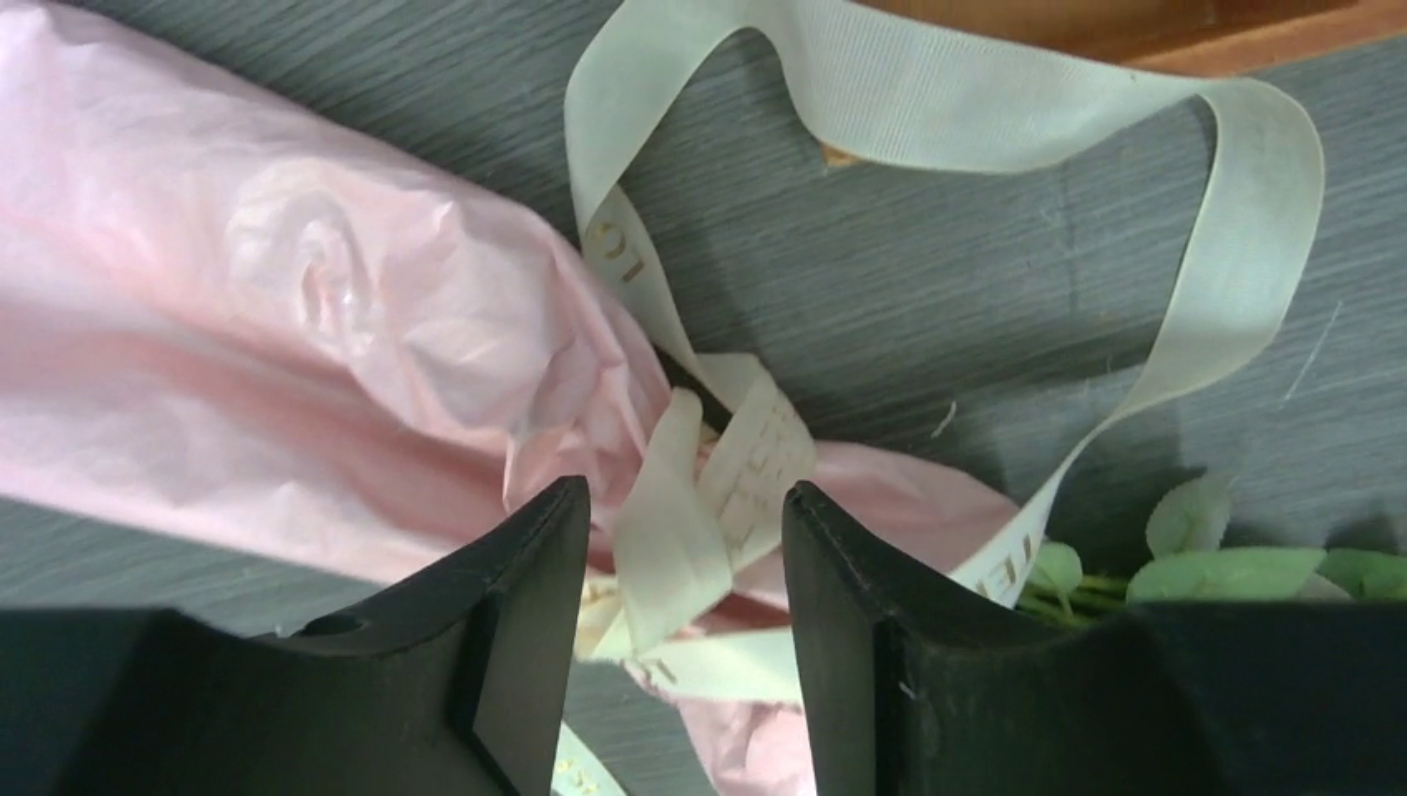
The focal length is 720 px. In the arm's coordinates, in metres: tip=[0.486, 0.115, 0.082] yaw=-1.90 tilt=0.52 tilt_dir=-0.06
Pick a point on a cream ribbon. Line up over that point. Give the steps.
Cream ribbon: at (921, 95)
Going straight down, the gripper lands at: (688, 470)
Error right in the image: about 0.043 m
Error up in the image: about 0.076 m
Image right, in the arm's axes = (cos(yaw), sin(yaw)) = (cos(-1.90), sin(-1.90)) = (-0.323, -0.946)
Image up, in the arm's axes = (-sin(yaw), cos(yaw)) = (0.946, -0.323)
Move = error right * image right + error up * image up = 0.043 * (-0.323, -0.946) + 0.076 * (0.946, -0.323) = (0.058, -0.065) m
Goal = tip + move = (0.486, 0.115) + (0.058, -0.065) = (0.544, 0.050) m
Length of the move = sqrt(0.058^2 + (-0.065)^2) = 0.087 m
Already lined up (within 0.02 m)? 0.087 >= 0.02, so no
